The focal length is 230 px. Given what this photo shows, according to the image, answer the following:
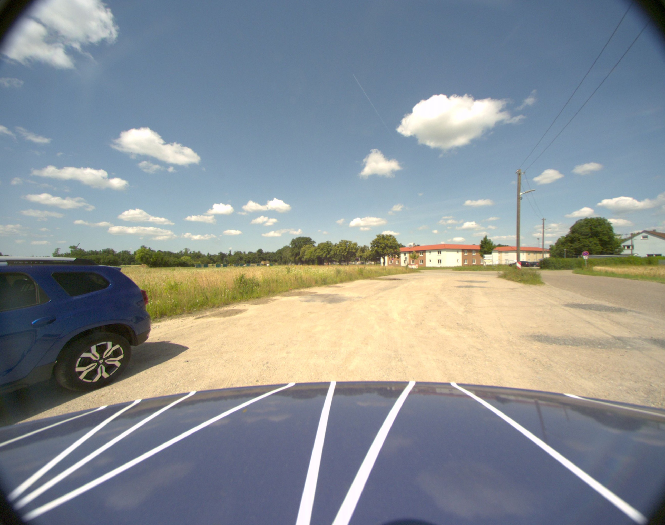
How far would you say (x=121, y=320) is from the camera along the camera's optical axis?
10.6 feet

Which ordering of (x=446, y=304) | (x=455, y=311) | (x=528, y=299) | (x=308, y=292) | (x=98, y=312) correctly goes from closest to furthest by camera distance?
(x=98, y=312)
(x=455, y=311)
(x=446, y=304)
(x=528, y=299)
(x=308, y=292)

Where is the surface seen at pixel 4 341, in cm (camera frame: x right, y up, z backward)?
(-326, -75, -231)

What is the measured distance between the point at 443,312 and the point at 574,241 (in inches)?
4029

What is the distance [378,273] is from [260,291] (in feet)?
56.8

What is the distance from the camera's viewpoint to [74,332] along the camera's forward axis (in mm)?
2745

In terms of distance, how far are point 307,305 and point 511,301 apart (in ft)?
26.6

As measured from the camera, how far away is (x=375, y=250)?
6343cm

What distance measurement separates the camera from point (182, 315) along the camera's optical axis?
7693 mm

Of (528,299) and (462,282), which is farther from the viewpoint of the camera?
(462,282)

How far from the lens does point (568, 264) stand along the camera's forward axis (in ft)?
141

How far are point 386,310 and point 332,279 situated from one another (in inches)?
391

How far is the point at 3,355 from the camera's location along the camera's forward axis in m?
2.27

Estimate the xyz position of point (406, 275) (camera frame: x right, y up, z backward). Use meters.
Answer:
(8.89, -1.30, -28.54)

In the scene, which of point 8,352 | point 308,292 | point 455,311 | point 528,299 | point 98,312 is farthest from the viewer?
point 308,292

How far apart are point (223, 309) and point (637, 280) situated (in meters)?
24.5

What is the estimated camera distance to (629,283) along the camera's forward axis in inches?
513

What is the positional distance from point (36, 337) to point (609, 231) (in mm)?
114848

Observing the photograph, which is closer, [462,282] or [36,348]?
[36,348]

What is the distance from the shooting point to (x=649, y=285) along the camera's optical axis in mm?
12093

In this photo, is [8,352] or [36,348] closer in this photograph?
[8,352]

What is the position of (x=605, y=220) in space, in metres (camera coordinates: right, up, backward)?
(85.78, 14.16, -73.76)

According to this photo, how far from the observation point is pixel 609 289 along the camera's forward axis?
1105 centimetres
